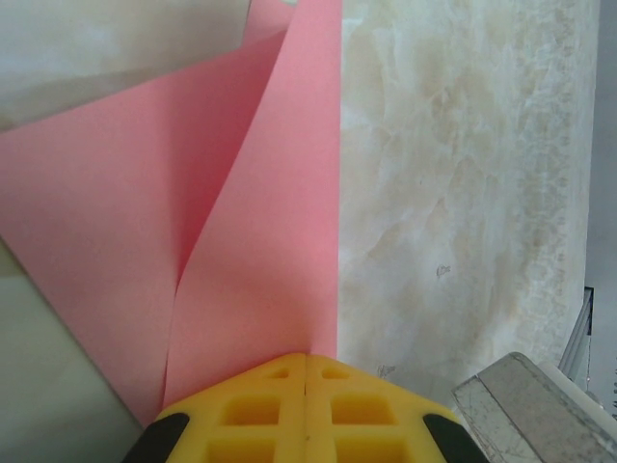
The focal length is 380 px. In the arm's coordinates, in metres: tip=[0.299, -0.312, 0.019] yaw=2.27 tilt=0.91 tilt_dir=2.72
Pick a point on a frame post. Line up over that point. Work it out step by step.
Frame post: at (530, 405)
Going straight down, the gripper lands at: (289, 366)
Offset right in the image ≈ 0.026 m
Offset up in the image ≈ -0.002 m
Image right, in the arm's axes = (cos(yaw), sin(yaw)) = (cos(2.27), sin(2.27)) = (-0.644, 0.765)
Image up, in the arm's axes = (-sin(yaw), cos(yaw)) = (-0.765, -0.644)
Move = offset right * image right + offset up * image up = 0.026 * (-0.644, 0.765) + (-0.002) * (-0.765, -0.644) = (-0.015, 0.021) m
Target = tip + move = (0.299, -0.312) + (-0.015, 0.021) = (0.284, -0.291) m
Length of the move = sqrt((-0.015)^2 + 0.021^2) = 0.026 m
Lined up before the move (within 0.02 m)? 0.026 >= 0.02, so no
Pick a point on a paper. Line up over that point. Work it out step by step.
Paper: at (260, 241)
Going straight down, the gripper lands at: (289, 366)
Offset right in the image ≈ -0.012 m
Offset up in the image ≈ 0.034 m
Image right, in the arm's axes = (cos(yaw), sin(yaw)) = (cos(2.27), sin(2.27)) = (-0.644, 0.765)
Image up, in the arm's axes = (-sin(yaw), cos(yaw)) = (-0.765, -0.644)
Move = offset right * image right + offset up * image up = -0.012 * (-0.644, 0.765) + 0.034 * (-0.765, -0.644) = (-0.018, -0.031) m
Target = tip + move = (0.299, -0.312) + (-0.018, -0.031) = (0.281, -0.343) m
Length of the move = sqrt((-0.018)^2 + (-0.031)^2) = 0.036 m
Lined up before the move (within 0.02 m)? 0.036 >= 0.02, so no
